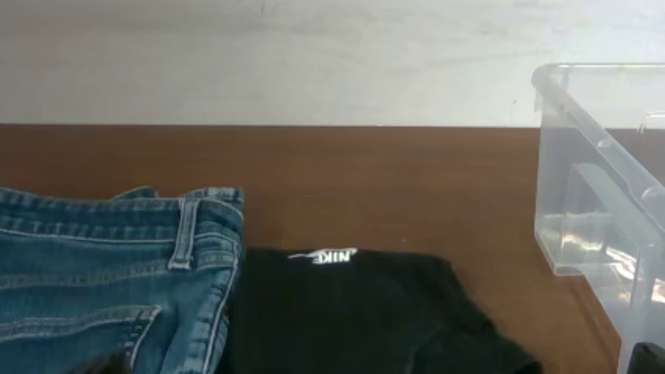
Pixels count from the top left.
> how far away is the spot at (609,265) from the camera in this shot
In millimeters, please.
approx. 313 mm
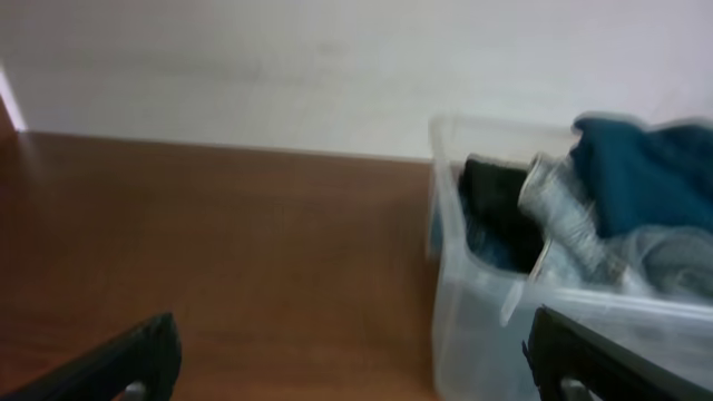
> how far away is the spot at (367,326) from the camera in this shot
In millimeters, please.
approx. 315 mm
